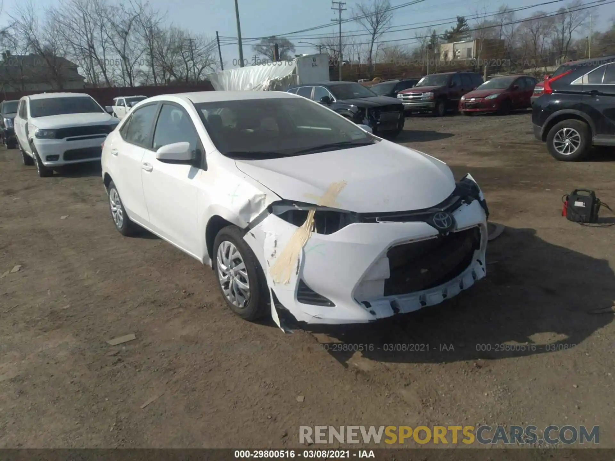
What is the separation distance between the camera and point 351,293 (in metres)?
3.04

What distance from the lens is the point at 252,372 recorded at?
3.22 metres

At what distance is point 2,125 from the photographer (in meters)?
18.6

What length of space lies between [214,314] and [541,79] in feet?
99.1

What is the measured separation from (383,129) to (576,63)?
5277 millimetres

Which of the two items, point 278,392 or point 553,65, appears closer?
point 278,392

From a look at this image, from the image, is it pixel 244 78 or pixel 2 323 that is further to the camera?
pixel 244 78

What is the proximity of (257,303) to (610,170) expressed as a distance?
7090 mm

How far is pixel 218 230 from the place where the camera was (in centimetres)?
390

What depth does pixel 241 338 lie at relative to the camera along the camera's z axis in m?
3.62

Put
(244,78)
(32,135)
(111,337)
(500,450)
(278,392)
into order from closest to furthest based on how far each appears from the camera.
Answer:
(500,450), (278,392), (111,337), (32,135), (244,78)

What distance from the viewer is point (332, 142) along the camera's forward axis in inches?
172

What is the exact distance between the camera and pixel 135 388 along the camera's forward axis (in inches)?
123

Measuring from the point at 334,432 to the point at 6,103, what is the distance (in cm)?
2037

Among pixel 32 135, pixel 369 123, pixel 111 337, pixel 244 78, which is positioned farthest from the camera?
pixel 244 78

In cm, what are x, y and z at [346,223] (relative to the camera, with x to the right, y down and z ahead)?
(24, -4, 311)

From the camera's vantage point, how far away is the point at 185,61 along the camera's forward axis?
2042 inches

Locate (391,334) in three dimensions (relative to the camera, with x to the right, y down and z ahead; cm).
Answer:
(59, 73, 352)

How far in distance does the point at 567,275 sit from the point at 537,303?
2.23 ft

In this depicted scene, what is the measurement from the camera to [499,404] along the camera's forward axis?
279 centimetres

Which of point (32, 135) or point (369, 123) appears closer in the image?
point (32, 135)

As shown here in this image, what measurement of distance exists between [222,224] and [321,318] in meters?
1.20

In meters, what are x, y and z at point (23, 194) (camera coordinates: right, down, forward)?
(-5.32, -0.68, 9.41)
